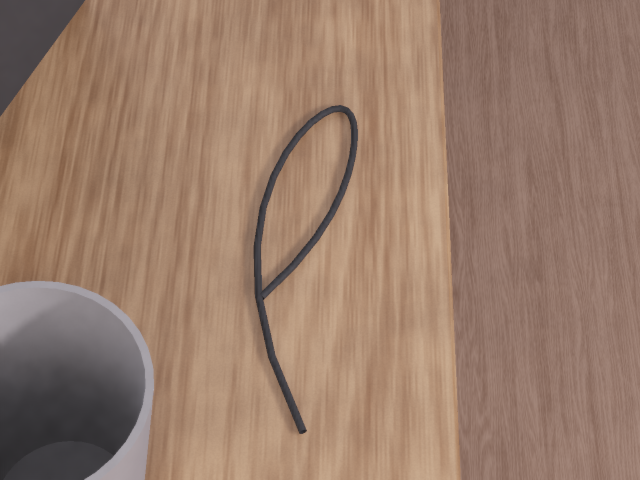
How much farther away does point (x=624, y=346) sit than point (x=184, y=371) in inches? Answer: 34.4 in
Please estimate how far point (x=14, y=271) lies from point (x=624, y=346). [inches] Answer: 38.7 in
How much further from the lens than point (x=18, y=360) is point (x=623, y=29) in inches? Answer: 48.6 in
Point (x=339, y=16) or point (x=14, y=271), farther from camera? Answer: Point (x=339, y=16)
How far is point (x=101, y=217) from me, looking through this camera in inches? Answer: 24.5 in
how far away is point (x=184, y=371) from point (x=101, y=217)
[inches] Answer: 3.8 in
